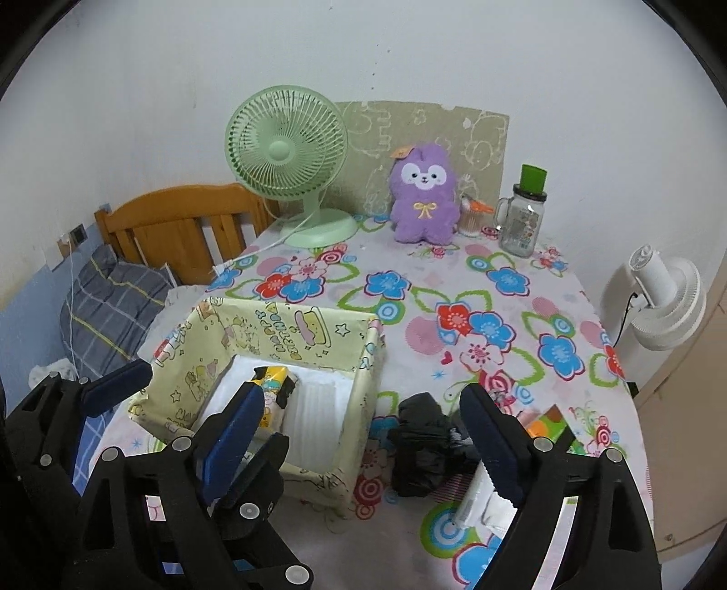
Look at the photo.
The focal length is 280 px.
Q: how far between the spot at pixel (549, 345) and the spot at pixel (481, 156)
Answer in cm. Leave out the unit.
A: 44.4
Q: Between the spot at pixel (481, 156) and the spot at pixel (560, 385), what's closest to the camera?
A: spot at pixel (560, 385)
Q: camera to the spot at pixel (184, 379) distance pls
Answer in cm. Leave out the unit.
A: 24.2
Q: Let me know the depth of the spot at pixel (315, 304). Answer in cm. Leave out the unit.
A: 42.1
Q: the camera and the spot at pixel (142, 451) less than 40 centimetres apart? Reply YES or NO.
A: YES
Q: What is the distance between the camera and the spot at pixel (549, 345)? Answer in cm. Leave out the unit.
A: 33.3
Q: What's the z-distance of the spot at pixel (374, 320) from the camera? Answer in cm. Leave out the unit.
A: 24.7
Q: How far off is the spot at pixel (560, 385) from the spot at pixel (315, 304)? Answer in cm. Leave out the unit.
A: 36.9
